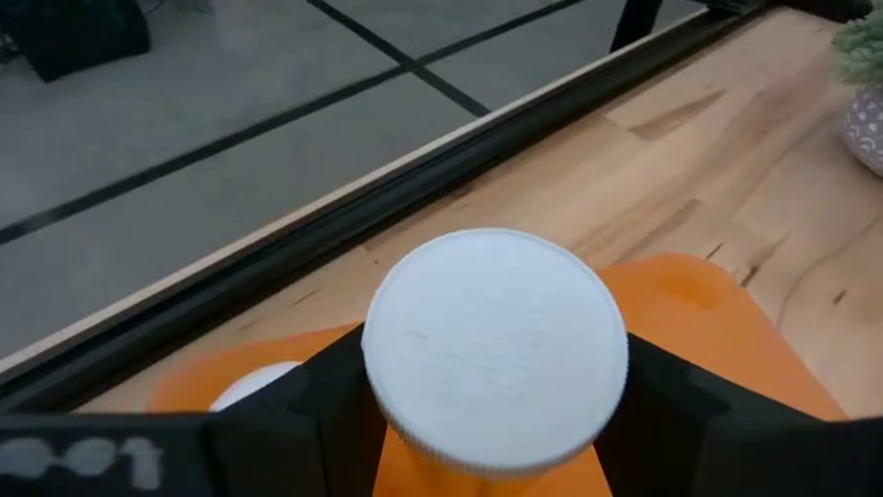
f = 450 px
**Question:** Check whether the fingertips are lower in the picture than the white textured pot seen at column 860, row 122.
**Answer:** Yes.

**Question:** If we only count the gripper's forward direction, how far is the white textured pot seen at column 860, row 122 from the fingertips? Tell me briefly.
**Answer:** Estimated 19.0 cm.

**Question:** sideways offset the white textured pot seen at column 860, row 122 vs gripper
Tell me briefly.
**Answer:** Maybe 24.6 cm right.

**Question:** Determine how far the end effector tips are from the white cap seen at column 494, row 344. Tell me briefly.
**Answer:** approx 3.5 cm

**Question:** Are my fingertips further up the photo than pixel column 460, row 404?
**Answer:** Yes.

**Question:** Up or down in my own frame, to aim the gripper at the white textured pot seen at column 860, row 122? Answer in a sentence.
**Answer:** It's up in the gripper's frame.

